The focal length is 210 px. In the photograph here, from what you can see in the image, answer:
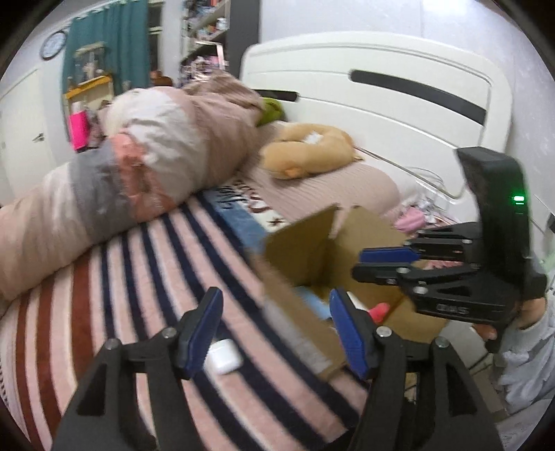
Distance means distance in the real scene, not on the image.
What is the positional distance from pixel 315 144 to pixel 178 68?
268.0 centimetres

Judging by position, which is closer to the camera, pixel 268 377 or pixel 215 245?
pixel 268 377

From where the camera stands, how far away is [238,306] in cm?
35.9

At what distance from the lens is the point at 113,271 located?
397mm

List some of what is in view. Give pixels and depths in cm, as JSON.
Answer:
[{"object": "open cardboard box", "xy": [312, 250], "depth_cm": 31.5}, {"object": "rolled duvet", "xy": [139, 170], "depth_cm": 45.4}, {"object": "small white case", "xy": [224, 356], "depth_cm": 27.4}, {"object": "tan plush toy", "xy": [308, 153], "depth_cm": 53.1}, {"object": "white headboard", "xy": [398, 90], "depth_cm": 50.9}]

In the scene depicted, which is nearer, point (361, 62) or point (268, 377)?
point (268, 377)

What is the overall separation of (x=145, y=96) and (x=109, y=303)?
56.1 cm

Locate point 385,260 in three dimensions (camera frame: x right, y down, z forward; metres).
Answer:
(0.105, 0.024, 0.187)

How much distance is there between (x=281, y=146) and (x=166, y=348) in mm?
571

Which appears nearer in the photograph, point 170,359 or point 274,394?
point 170,359

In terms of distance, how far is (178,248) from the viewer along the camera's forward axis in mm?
467

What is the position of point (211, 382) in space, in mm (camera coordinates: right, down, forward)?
(-97, 219, 249)

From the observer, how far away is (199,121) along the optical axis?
47.2 centimetres

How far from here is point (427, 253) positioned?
16.5 centimetres

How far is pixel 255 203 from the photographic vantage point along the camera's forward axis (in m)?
0.61

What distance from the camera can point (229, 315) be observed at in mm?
344

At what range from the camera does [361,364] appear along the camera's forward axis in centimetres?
6.7

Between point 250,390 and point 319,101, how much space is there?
3.271ft
